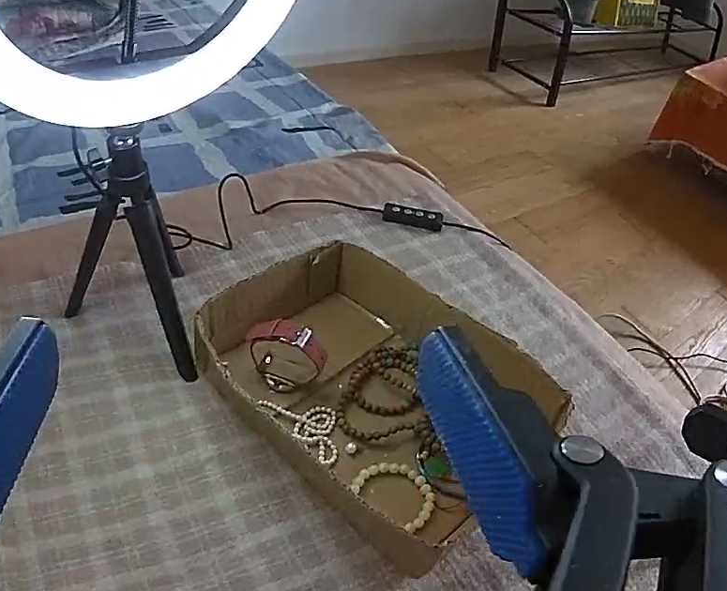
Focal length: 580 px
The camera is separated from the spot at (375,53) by 1975 mm.
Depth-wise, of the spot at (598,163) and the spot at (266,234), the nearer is the spot at (266,234).
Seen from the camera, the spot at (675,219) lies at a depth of 1391 mm.
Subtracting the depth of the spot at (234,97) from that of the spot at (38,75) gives -634 mm.
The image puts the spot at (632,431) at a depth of 469 mm.
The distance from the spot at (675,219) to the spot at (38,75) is 1522 mm.
